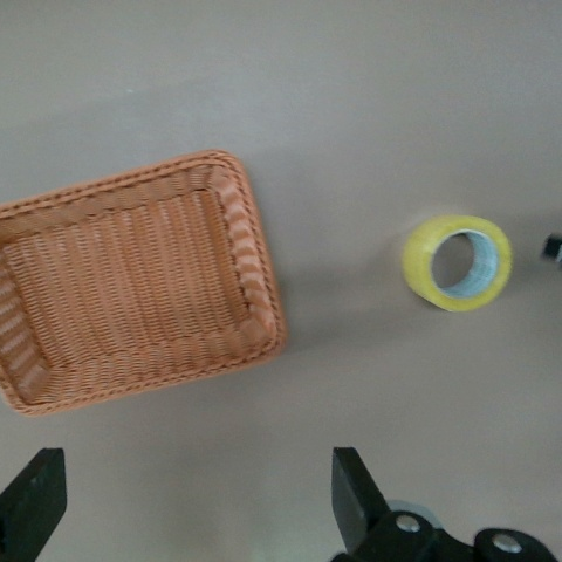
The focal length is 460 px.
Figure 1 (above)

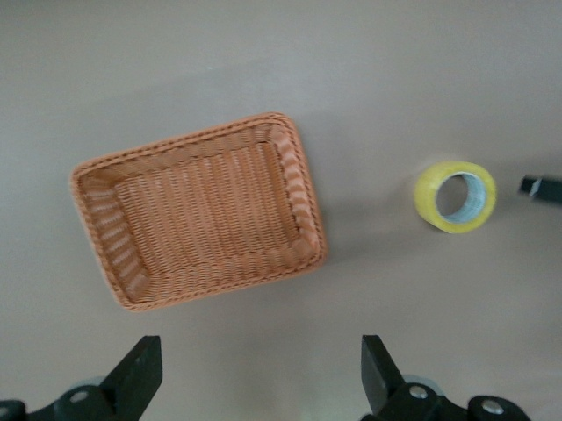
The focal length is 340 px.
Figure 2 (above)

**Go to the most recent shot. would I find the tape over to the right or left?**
right

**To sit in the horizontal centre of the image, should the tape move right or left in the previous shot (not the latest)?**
left

